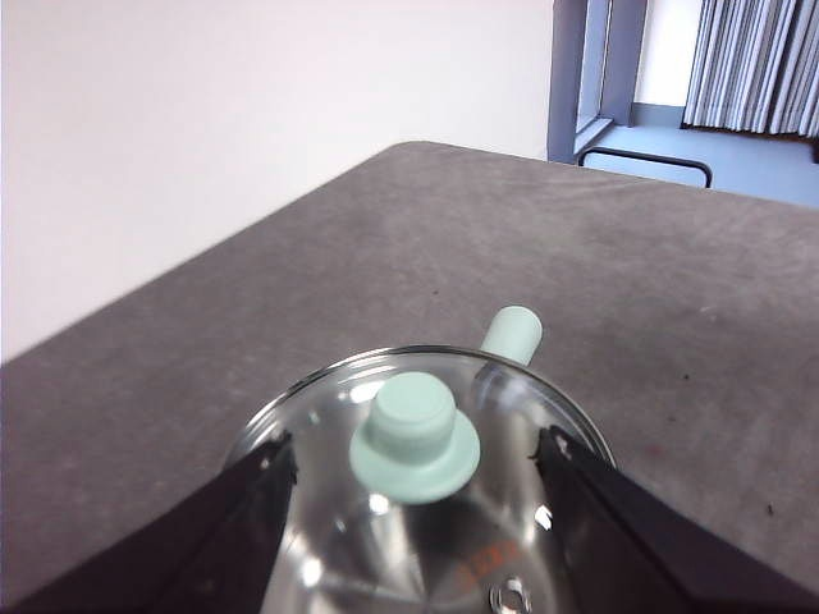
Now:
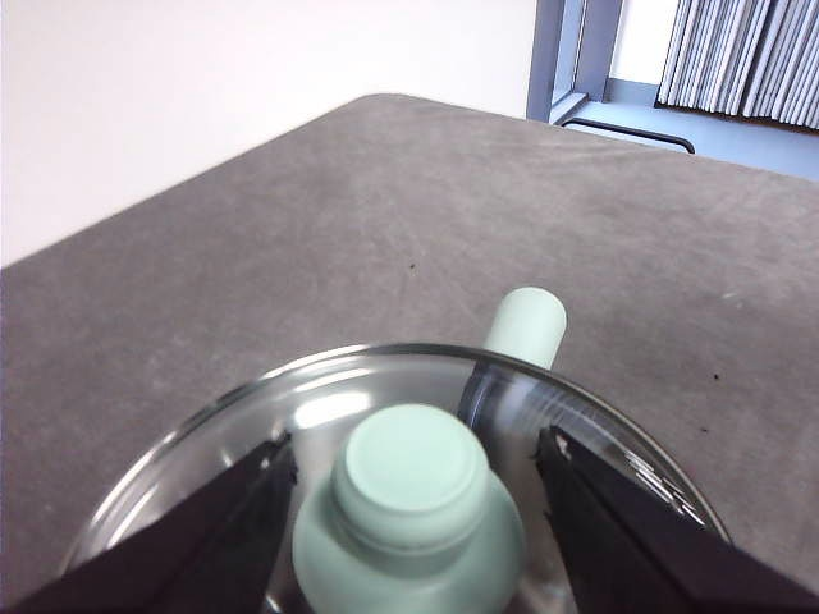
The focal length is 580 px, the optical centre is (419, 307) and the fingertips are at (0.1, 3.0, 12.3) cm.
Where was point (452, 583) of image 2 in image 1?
[436, 467]
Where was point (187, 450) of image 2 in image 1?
[290, 407]
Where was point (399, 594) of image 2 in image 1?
[408, 471]
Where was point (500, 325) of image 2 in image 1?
[492, 334]
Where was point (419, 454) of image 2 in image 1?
[416, 395]
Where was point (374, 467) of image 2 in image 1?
[391, 401]
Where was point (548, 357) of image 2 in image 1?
[525, 357]
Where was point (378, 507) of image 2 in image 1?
[393, 420]
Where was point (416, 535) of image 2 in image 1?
[414, 433]
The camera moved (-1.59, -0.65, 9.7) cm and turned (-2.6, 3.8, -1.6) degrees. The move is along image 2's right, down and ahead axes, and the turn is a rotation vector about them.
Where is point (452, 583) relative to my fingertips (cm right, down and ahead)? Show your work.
Match in image 1: (436, 467)
Lens distortion: small
With the camera's turn undone = (436, 467) rotated by (2.6, -3.8, 1.6) degrees = (393, 439)
Parallax in y = 439 - 583 = -144 px
Pixels from centre = 439 - 307 = 132 px
Depth = (focal length * move down - pixels from centre * move ahead) / parallax = (580 * (-0.65) - 132 * 9.7) / (-144) = (-377 - 1280.4) / (-144) = -1657.4 / (-144) = 11.5 cm
Right of the camera = (x - centre x) * depth / focal length = (452 - 419) * 11.5 / 580 = 0.7 cm
Down from the camera = (y - centre y) * depth / focal length = (583 - 307) * 11.5 / 580 = 5.5 cm
Offset = (right, down, depth) - fingertips = (0.7, 5.5, 11.5) - (0.1, 3.0, 12.3) = (0.6, 2.5, -0.8) cm
Between the fingers? no
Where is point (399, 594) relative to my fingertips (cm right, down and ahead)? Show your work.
Match in image 1: (408, 471)
Lens distortion: small
With the camera's turn undone = (408, 471) rotated by (2.6, -3.8, 1.6) degrees = (366, 443)
Parallax in y = 443 - 594 = -151 px
Pixels from centre = 443 - 307 = 136 px
Depth = (focal length * move down - pixels from centre * move ahead) / parallax = (580 * (-0.65) - 136 * 9.7) / (-151) = (-377 - 1319.2) / (-151) = -1696.2 / (-151) = 11.2 cm
Right of the camera = (x - centre x) * depth / focal length = (399 - 419) * 11.2 / 580 = -0.4 cm
Down from the camera = (y - centre y) * depth / focal length = (594 - 307) * 11.2 / 580 = 5.5 cm
Offset = (right, down, depth) - fingertips = (-0.4, 5.5, 11.2) - (0.1, 3.0, 12.3) = (-0.5, 2.5, -1.1) cm
Between the fingers? no
